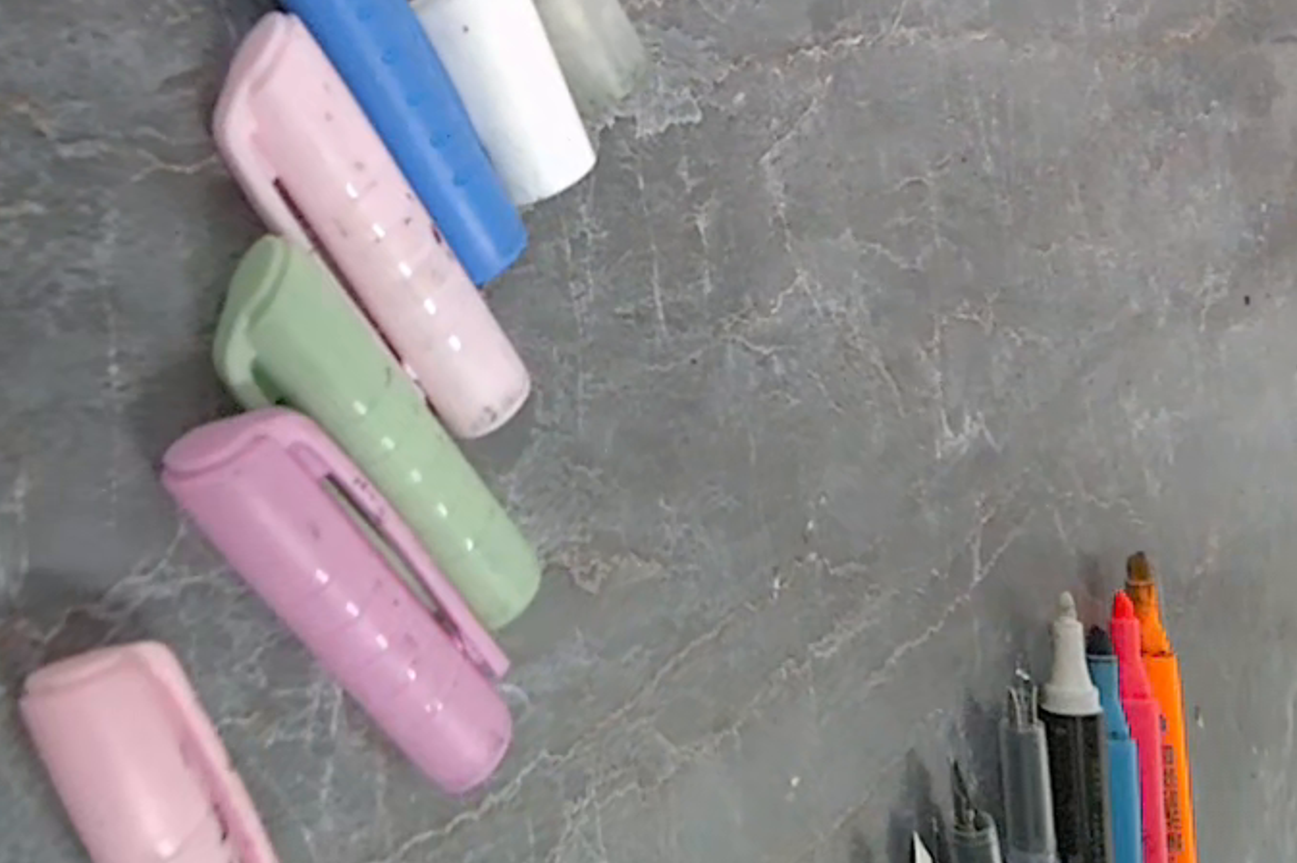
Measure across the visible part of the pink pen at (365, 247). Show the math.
Real size ≈ 5.6 cm
Edges: (238, 51), (484, 431)
Size in pixels = sqrt((484 - 238)^2 + (431 - 51)^2) = 453 px
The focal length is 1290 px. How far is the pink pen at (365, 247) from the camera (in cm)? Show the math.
Distance = focal length * real size / size in pixels = 1290 * 5.6 / 453 = 15.9 cm
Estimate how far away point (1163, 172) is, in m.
0.434
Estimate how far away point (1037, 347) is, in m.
0.340
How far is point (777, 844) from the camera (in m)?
0.230
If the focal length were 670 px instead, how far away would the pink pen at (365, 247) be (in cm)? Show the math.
Distance = focal length * real size / size in pixels = 670 * 5.6 / 453 = 8.3 cm
